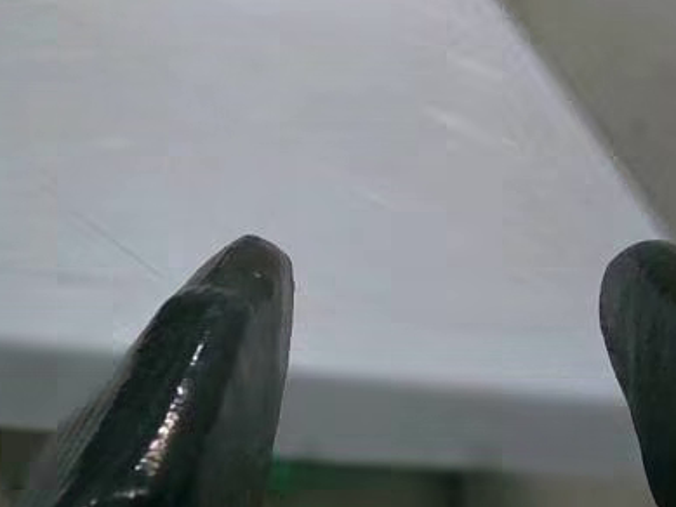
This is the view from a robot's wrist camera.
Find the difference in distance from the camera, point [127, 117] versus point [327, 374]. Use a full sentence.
Compared with point [327, 374], point [127, 117] is farther from the lens by 5 inches.
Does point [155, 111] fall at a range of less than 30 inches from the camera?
Yep
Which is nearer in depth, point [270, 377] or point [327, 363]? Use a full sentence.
Between point [270, 377] and point [327, 363], the one that comes first in depth is point [270, 377].
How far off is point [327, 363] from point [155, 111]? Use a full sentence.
As the crow flies, point [155, 111] to point [327, 363] is 8 inches.
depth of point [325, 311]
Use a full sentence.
The distance from the camera to point [325, 311] comes out to 9 inches.
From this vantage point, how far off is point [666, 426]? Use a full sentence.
Point [666, 426] sits 3 inches from the camera.
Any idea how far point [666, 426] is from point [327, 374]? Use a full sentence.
Point [327, 374] lies at a distance from point [666, 426] of about 6 inches.
